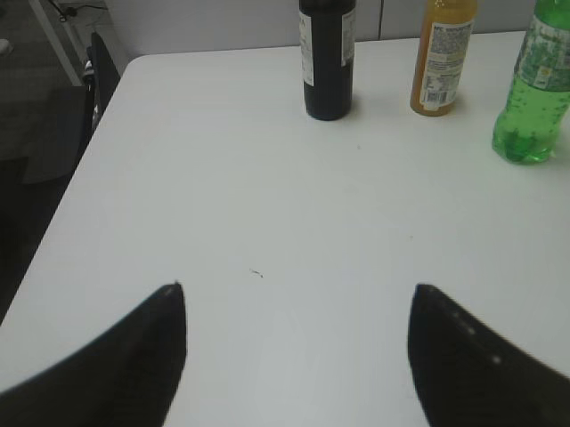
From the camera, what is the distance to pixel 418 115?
1.712ft

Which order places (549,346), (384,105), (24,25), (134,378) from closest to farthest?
1. (134,378)
2. (549,346)
3. (384,105)
4. (24,25)

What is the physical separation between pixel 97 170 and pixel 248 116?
188mm

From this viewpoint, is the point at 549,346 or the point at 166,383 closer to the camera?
the point at 166,383

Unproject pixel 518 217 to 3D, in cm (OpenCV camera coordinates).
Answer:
(21.4, 1.5, 40.8)

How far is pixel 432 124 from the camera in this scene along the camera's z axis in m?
0.51

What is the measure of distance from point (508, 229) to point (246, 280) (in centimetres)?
24.3

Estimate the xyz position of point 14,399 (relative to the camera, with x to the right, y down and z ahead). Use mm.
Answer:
(-42, 30, 67)

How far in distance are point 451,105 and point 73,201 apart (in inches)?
17.26

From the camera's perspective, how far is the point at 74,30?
1346mm

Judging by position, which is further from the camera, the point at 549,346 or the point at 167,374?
the point at 549,346

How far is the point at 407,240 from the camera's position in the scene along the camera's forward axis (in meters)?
0.40

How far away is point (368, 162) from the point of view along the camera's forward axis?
0.48m

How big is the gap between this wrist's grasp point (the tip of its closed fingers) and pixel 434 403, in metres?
0.04

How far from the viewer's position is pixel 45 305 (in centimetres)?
38.8

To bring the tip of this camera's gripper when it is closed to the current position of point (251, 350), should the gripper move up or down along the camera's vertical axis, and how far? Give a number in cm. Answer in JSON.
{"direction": "down", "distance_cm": 8.6}

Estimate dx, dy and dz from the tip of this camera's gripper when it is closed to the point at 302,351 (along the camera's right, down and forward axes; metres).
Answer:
(0.009, 0.086, 0.223)

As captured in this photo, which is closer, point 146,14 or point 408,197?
point 408,197

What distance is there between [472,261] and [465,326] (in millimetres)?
314

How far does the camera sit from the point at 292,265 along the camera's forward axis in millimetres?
397

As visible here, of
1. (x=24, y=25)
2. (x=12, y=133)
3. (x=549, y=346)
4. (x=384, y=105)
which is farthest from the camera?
(x=24, y=25)

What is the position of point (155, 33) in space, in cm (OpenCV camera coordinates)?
(-19.6, -24.8, 65.1)

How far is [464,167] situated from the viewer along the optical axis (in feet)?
1.50

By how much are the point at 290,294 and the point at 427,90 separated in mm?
279

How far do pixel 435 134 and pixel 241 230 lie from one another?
246 millimetres

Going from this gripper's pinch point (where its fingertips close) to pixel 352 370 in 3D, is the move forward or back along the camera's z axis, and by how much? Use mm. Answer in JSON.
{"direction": "forward", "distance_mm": 211}

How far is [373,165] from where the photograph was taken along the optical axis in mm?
473
